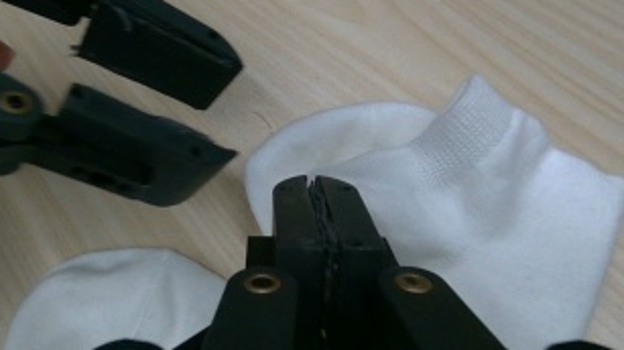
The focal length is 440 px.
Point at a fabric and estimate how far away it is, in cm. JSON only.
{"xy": [494, 210], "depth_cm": 9.9}
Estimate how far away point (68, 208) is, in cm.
14.8
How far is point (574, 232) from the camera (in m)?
0.099
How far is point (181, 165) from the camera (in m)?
0.100
